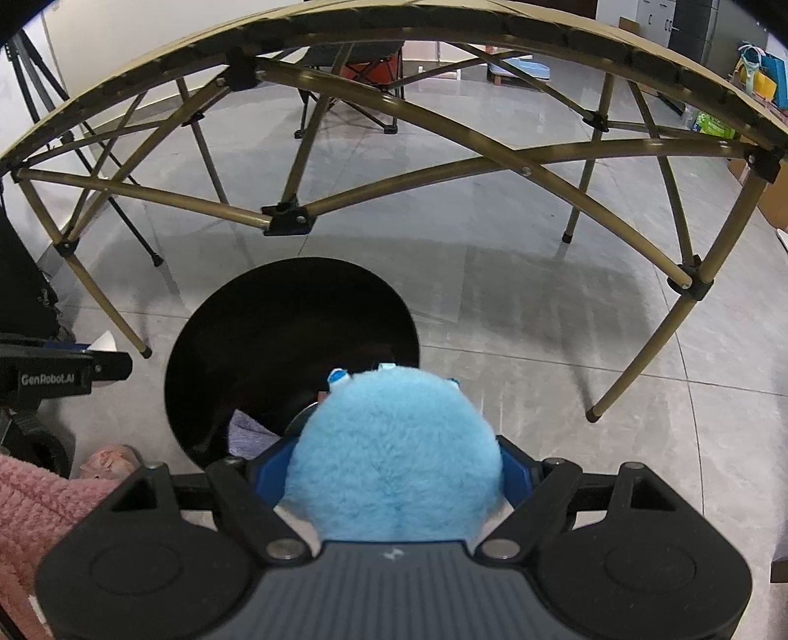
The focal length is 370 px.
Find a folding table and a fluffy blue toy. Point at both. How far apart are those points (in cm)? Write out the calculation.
Folding table: pixel (460, 167), depth ≈ 24.3 cm
Fluffy blue toy: pixel (394, 452), depth ≈ 11.1 cm
Offset in the image plane ≈ 17.7 cm
Depth offset = 24.3 - 11.1 = 13.2 cm
Distance = √(offset in the image plane² + depth offset²) = √(17.7² + 13.2²) = 22.1 cm
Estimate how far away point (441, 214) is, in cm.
77.9
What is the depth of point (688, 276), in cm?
25.2
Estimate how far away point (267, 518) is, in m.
0.067
